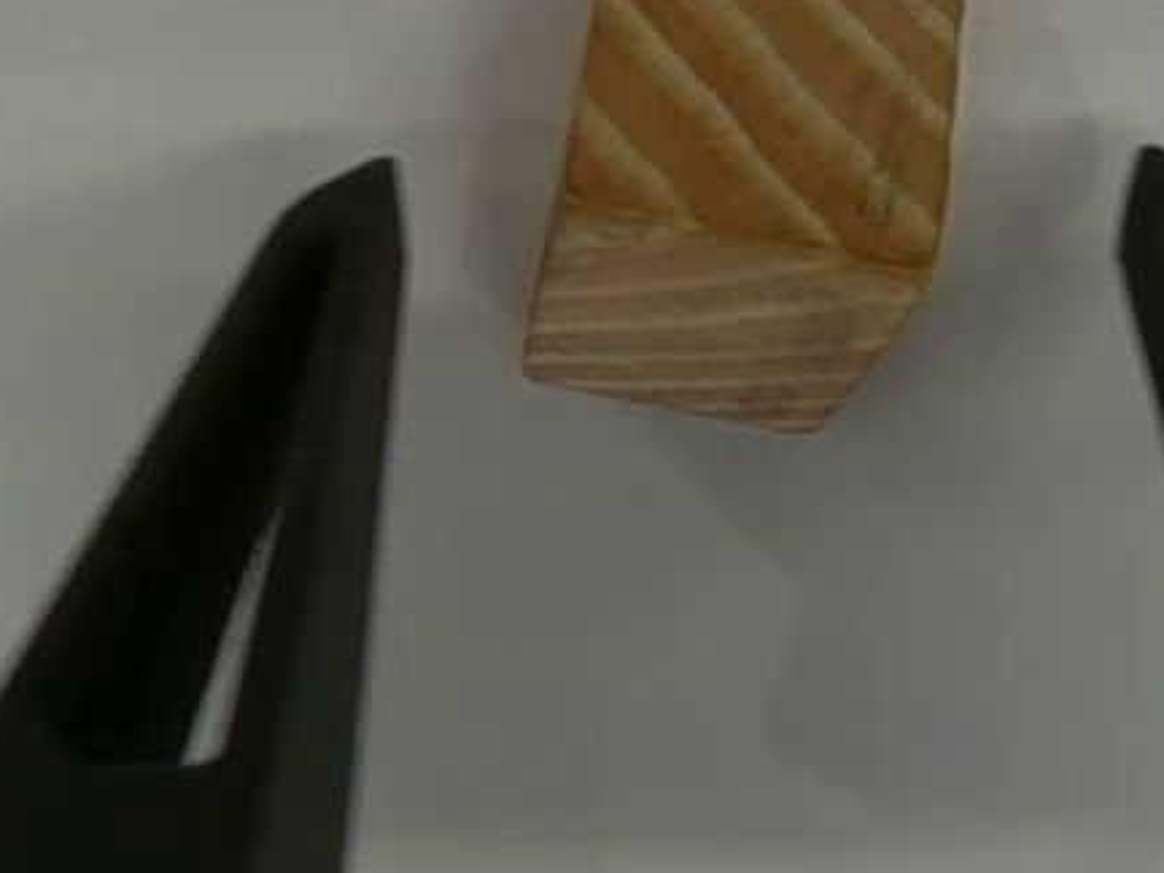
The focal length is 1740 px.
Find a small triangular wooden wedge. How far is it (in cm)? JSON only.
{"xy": [761, 82], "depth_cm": 11.6}
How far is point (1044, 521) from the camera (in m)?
0.146
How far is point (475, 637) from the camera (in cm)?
15.0
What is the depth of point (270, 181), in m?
0.135
